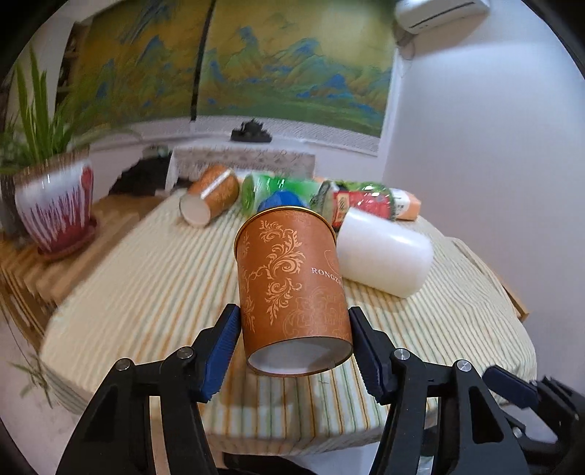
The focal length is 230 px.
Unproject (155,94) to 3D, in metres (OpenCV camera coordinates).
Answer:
(-1.110, -1.234, 1.226)

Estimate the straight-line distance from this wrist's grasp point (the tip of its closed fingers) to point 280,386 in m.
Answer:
0.06

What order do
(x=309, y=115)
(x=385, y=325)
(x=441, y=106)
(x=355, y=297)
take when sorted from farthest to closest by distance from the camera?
(x=309, y=115) > (x=441, y=106) > (x=355, y=297) > (x=385, y=325)

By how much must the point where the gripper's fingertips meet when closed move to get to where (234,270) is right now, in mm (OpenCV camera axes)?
(-63, -12, 100)

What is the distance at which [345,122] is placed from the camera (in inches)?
59.52

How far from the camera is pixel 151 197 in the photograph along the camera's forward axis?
3.788 feet

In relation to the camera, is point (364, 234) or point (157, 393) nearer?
point (157, 393)

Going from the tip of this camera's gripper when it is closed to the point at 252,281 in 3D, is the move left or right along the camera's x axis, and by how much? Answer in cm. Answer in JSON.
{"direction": "left", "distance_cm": 2.1}

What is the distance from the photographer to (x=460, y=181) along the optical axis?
2.881 ft

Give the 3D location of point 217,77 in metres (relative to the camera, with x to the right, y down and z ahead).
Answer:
(-0.577, -1.289, 1.253)

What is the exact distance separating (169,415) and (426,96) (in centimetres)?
172.3

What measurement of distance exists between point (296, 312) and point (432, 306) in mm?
205

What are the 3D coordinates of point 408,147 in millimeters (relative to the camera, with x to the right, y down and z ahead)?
(818, -724, 1334)

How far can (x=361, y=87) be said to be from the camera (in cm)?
134.7

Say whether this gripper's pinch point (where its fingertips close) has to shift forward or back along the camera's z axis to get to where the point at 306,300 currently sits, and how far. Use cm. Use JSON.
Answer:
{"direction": "back", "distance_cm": 3.3}

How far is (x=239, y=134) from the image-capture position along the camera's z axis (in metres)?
1.13

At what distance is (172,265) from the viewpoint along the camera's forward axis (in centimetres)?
22.0

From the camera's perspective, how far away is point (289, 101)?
1.41 meters

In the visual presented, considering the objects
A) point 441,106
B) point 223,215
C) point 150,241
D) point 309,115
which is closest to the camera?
point 150,241

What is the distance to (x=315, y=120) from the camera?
1.50 meters

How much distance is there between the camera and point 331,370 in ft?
0.48

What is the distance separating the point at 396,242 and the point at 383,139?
1765mm

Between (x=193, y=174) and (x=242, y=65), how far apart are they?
1017 millimetres

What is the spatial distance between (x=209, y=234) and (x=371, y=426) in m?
0.28

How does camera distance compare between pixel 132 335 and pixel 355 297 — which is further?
pixel 355 297

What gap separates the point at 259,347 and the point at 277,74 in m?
1.79

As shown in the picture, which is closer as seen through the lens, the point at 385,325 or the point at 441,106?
the point at 385,325
